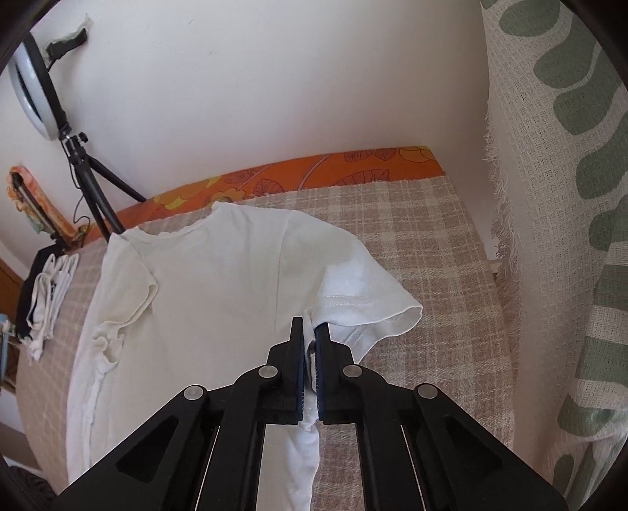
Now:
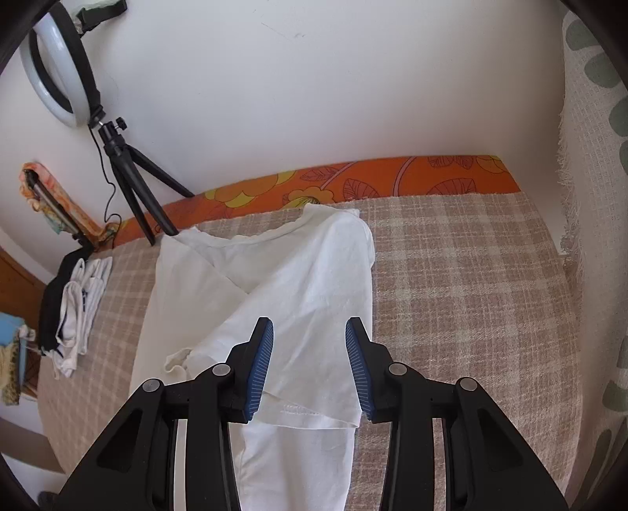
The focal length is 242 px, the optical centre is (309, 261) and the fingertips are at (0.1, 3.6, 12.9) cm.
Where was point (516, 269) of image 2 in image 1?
[413, 255]
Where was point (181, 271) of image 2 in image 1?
[119, 264]
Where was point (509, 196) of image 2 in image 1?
[423, 181]
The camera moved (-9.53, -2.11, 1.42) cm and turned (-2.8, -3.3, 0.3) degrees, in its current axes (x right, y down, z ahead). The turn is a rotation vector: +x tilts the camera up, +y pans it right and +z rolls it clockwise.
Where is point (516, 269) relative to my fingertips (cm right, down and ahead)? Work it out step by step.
Same point in image 1: (413, 255)
Lens distortion: too large to triangulate
Estimated depth ≈ 16.2 cm
Right of the camera ≈ 19.0 cm
Down from the camera ≈ 0.7 cm
Offset = (right, down, depth) - fingertips = (19.0, 0.7, 16.2) - (0.1, 3.6, 12.9) = (18.9, -2.9, 3.3) cm
Is that point where the fingertips would close? no
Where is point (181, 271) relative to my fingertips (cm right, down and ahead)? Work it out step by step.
Same point in image 1: (119, 264)
Lens distortion: too large to triangulate
Estimated depth ≈ 26.1 cm
Right of the camera ≈ -15.4 cm
Down from the camera ≈ 1.2 cm
Offset = (right, down, depth) - fingertips = (-15.4, 1.2, 26.1) - (0.1, 3.6, 12.9) = (-15.5, -2.4, 13.2) cm
Is that point where the fingertips would close? no
